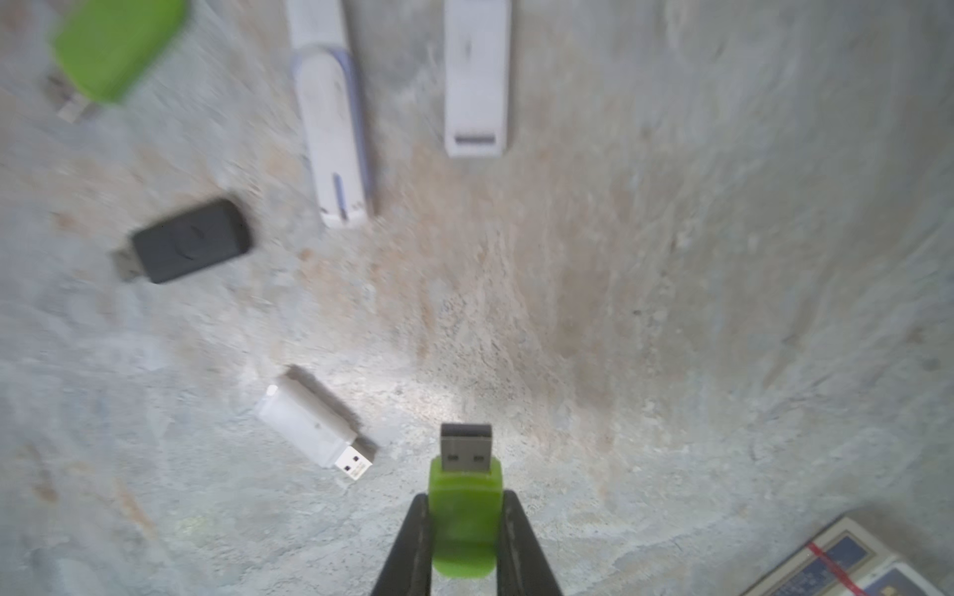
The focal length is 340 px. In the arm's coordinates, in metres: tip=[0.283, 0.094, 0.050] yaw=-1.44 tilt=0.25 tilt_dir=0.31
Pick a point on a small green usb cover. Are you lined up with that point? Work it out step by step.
Small green usb cover: pixel (465, 487)
Where the gripper would land: (465, 507)
Offset right in the picture: about 0.001 m
Offset up in the picture: about 0.014 m
Picture right, in the arm's axes = (cos(yaw), sin(yaw)) = (cos(-1.44), sin(-1.44)) = (0.130, -0.991)
Picture up, in the arm's axes = (-sin(yaw), cos(yaw)) = (0.991, 0.130)
Move = offset right * picture right + offset up * picture up = 0.001 * (0.130, -0.991) + 0.014 * (0.991, 0.130) = (0.014, 0.001) m
Goal = tip + move = (0.283, 0.094) + (0.014, 0.001) = (0.297, 0.095) m
Length of the move = sqrt(0.014^2 + 0.001^2) = 0.014 m
Lined up (within 0.02 m)? 0.014 < 0.02, so yes
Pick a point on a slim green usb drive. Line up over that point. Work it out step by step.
Slim green usb drive: pixel (111, 38)
Where the gripper would land: (465, 507)
Offset right in the picture: about -0.114 m
Offset up in the picture: about 0.126 m
Picture right, in the arm's axes = (cos(yaw), sin(yaw)) = (cos(-1.44), sin(-1.44)) = (0.130, -0.991)
Picture up, in the arm's axes = (-sin(yaw), cos(yaw)) = (0.991, 0.130)
Move = offset right * picture right + offset up * picture up = -0.114 * (0.130, -0.991) + 0.126 * (0.991, 0.130) = (0.110, 0.129) m
Goal = tip + move = (0.283, 0.094) + (0.110, 0.129) = (0.393, 0.223) m
Length of the move = sqrt(0.110^2 + 0.129^2) = 0.170 m
Lined up before the move (within 0.02 m)? 0.170 >= 0.02, so no
